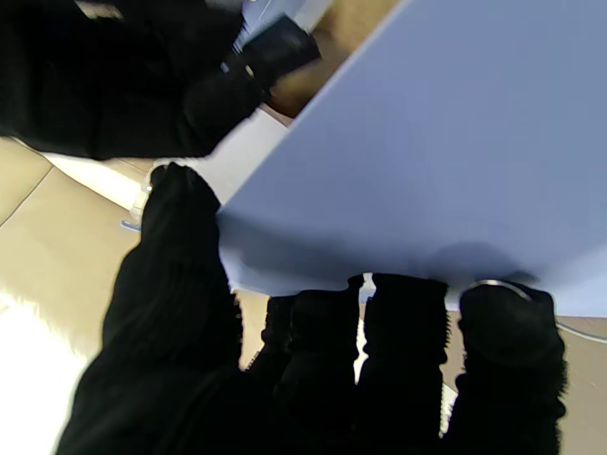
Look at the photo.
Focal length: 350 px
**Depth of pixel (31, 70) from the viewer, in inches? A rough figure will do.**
4 inches

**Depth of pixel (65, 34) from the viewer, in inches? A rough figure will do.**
4 inches

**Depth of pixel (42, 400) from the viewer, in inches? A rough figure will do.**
16 inches

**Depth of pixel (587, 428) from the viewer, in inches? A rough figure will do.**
13 inches

